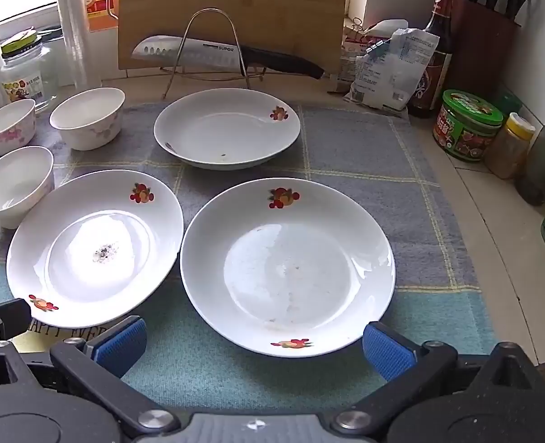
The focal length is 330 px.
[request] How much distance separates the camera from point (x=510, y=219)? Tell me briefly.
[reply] Roughly 14.8 in.
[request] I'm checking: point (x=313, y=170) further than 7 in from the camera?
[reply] Yes.
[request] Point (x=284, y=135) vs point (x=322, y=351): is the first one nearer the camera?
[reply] No.
